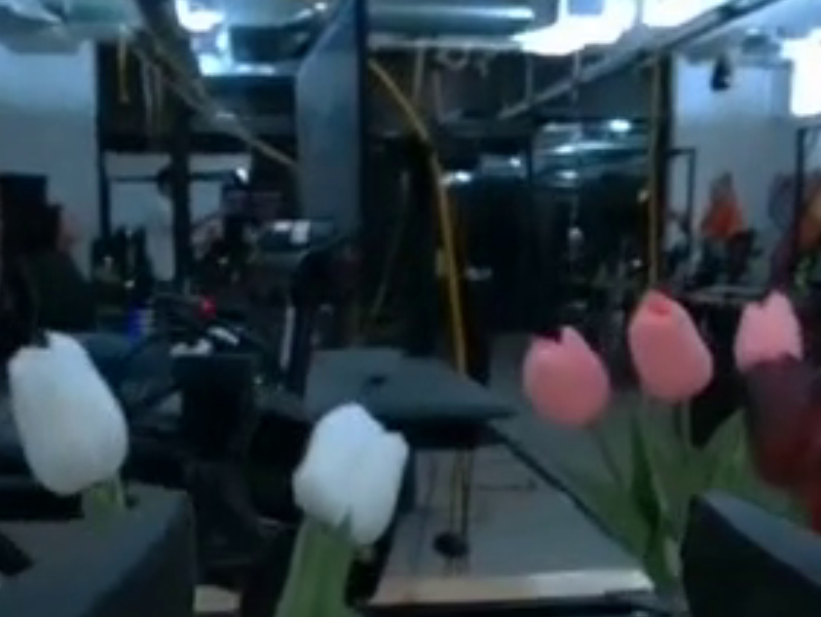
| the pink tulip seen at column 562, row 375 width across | 4.1 cm |
